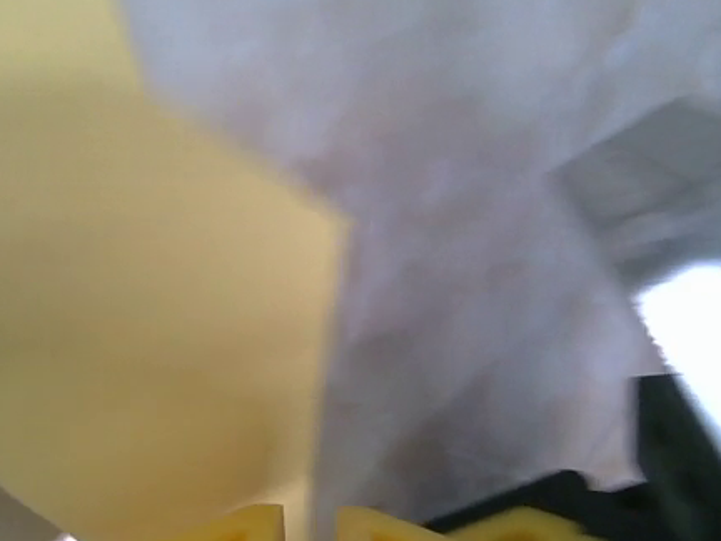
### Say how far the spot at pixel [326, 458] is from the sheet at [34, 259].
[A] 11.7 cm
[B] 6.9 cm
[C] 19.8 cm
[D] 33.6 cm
B

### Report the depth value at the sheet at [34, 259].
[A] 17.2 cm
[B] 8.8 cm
B

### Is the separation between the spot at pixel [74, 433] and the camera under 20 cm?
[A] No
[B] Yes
B

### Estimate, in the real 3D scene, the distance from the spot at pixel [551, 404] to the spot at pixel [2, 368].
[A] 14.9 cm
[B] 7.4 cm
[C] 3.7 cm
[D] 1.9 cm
A

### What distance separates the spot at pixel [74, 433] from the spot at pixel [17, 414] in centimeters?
0.9 cm

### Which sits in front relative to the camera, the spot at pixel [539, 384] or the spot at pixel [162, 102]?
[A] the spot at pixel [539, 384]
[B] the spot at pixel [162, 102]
B

